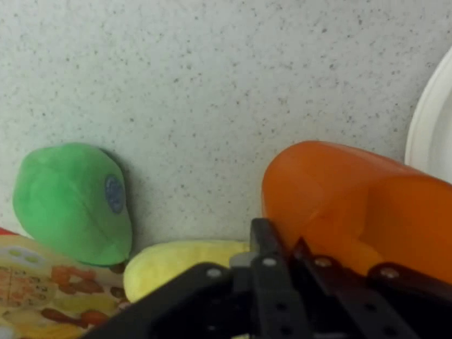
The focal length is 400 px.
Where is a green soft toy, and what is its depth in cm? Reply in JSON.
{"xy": [69, 203], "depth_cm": 20.9}
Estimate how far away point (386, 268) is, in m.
0.122
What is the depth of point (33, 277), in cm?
26.5
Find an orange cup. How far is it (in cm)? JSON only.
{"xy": [369, 201], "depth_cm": 16.5}
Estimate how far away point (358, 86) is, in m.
0.213
